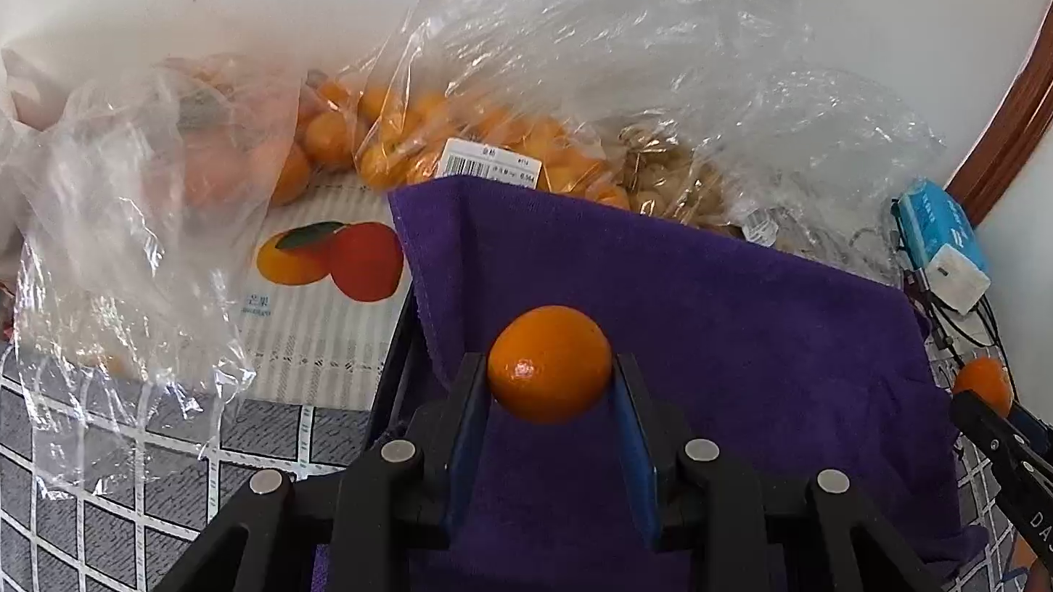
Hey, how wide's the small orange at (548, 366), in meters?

0.03 m

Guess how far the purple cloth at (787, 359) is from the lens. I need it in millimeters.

235 mm

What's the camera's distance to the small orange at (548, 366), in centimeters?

10 cm

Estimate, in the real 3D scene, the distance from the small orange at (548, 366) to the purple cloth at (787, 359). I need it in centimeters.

20 cm

